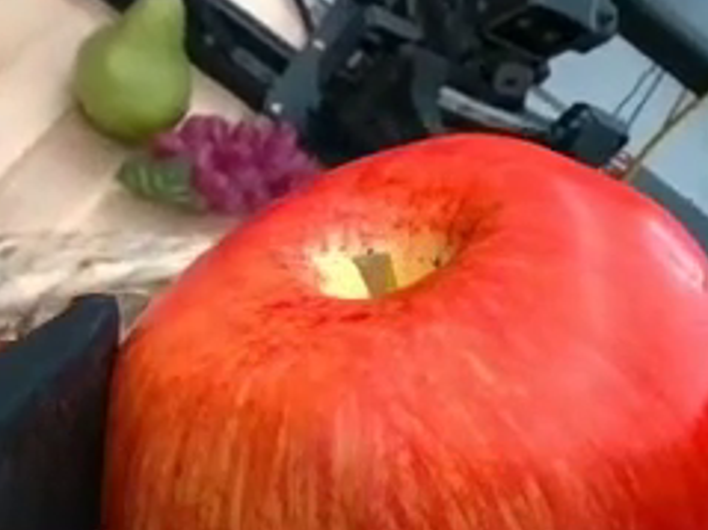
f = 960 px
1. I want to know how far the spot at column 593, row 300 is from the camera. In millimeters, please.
88 millimeters
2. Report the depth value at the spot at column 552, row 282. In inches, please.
3.5 inches
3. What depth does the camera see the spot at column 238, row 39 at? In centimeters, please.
74.4 centimeters
